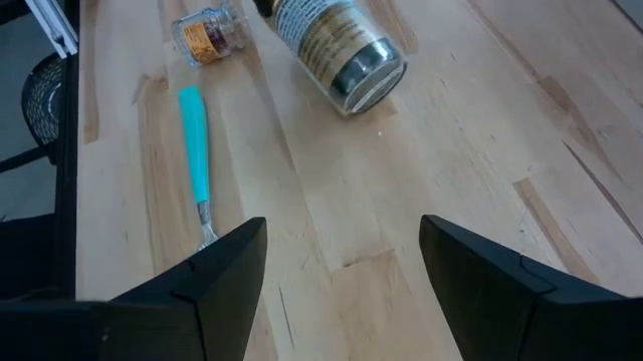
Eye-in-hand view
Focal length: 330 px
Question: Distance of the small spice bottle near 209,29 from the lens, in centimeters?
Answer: The small spice bottle near 209,29 has a depth from the camera of 27.3 centimeters.

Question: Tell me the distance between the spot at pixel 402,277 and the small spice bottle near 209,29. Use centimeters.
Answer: The distance of the spot at pixel 402,277 from the small spice bottle near 209,29 is about 24.6 centimeters.

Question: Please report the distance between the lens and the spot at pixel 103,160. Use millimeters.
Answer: The z-distance from the camera to the spot at pixel 103,160 is 285 millimeters.

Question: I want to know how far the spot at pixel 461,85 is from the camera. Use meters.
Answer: The distance between the lens and the spot at pixel 461,85 is 0.246 meters.

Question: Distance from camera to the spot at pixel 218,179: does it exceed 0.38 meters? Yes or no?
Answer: no

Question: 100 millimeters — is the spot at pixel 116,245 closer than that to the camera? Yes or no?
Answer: no

